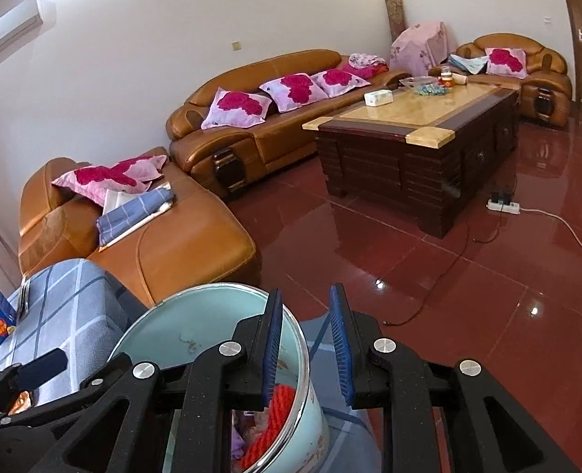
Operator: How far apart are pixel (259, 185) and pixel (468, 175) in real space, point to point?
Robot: 4.6 feet
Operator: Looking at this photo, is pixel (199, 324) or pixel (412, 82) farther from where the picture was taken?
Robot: pixel (412, 82)
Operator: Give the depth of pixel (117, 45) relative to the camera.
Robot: 5.8 feet
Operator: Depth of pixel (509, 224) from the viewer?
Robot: 3.2 feet
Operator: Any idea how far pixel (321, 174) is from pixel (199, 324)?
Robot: 5.5 feet
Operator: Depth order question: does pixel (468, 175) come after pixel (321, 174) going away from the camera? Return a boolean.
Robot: false
